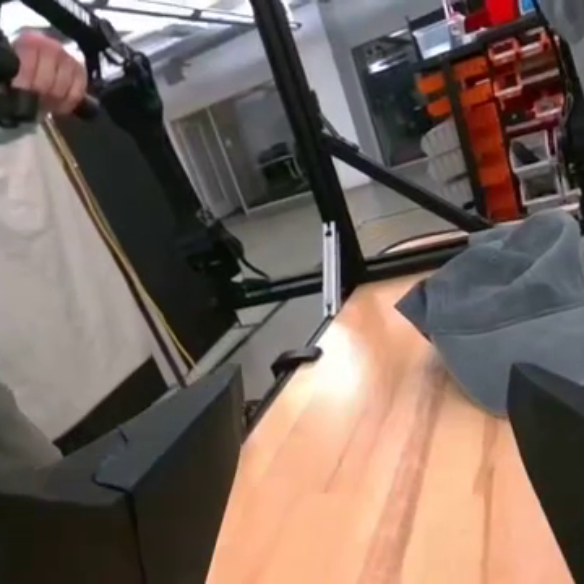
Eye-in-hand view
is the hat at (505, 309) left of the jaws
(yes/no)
no

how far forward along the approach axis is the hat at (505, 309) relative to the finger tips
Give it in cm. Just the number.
30.6

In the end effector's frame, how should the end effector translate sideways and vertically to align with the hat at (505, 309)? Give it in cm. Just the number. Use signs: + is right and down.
[13.9, 10.6]

